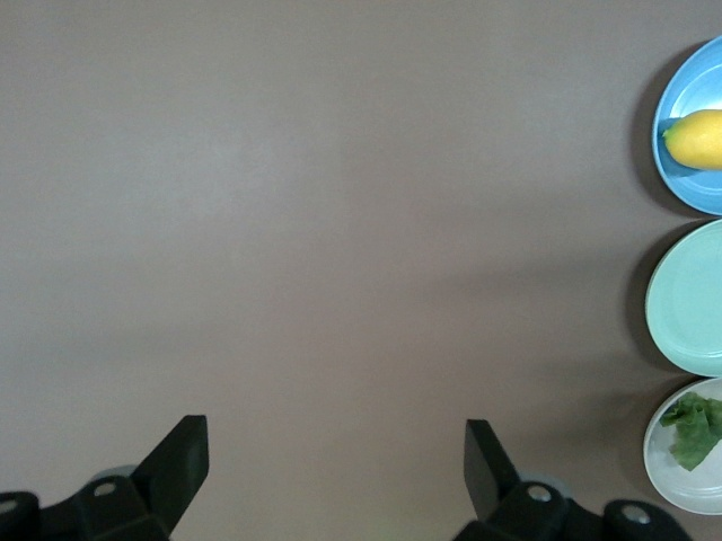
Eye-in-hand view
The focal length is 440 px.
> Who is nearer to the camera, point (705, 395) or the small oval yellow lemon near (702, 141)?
small oval yellow lemon near (702, 141)
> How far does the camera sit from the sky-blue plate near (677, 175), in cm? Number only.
49.7
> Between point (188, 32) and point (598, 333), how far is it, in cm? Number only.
60.3
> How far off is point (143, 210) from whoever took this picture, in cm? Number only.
52.7
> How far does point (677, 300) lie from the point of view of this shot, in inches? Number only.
20.9
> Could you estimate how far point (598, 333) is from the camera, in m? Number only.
0.548
